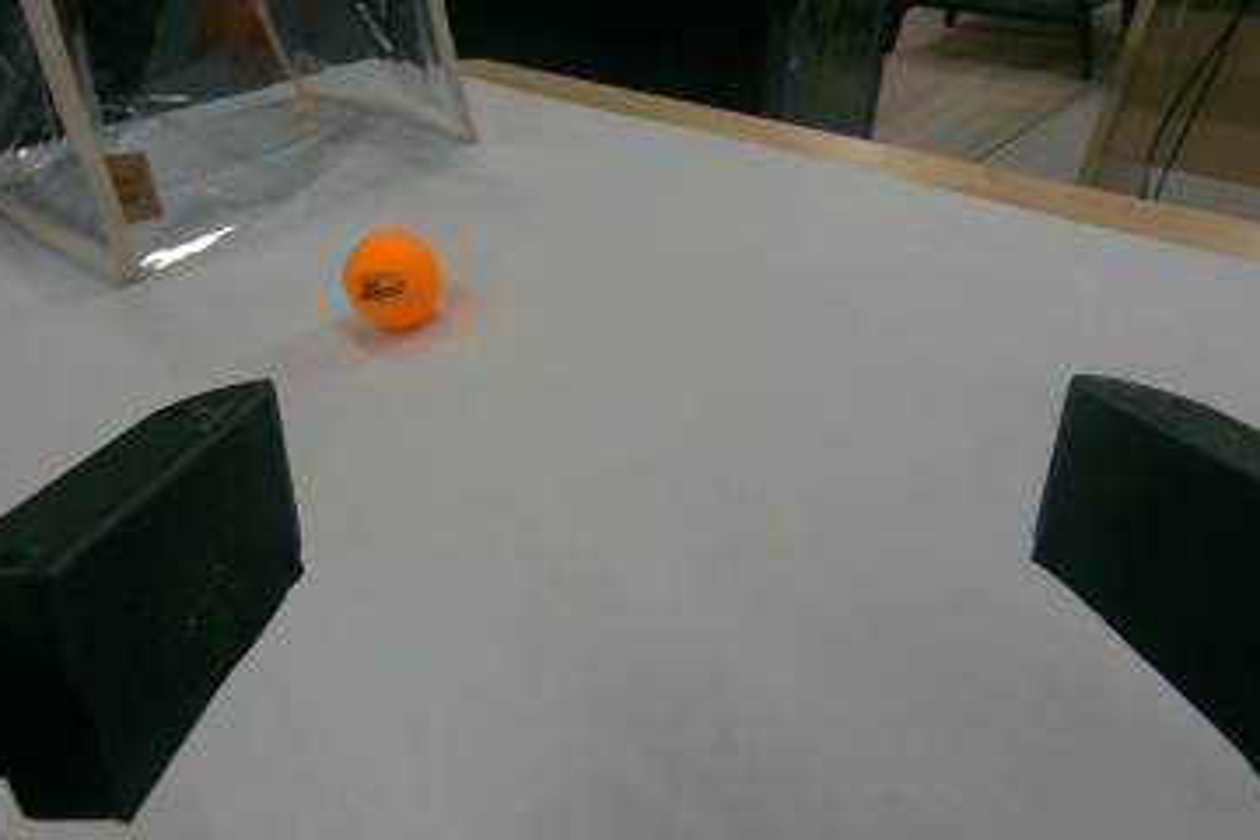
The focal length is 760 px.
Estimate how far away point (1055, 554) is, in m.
0.09
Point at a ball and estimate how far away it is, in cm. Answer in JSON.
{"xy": [393, 278], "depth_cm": 30.3}
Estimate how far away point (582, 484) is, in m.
0.25
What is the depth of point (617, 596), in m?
0.21
